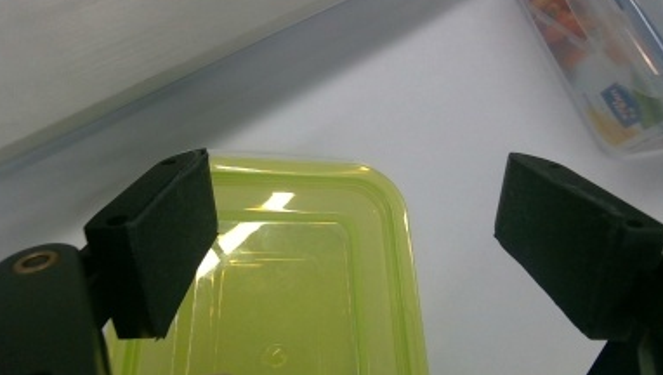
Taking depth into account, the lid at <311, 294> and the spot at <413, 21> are 8.4 inches apart.
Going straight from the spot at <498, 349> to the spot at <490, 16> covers 9.9 inches.
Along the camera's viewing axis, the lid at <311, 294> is 7.4 inches out.
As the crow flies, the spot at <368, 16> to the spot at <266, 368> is 9.4 inches.
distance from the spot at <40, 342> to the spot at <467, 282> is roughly 7.8 inches
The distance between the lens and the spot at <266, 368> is 6.7 inches.
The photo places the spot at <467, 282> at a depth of 8.2 inches.
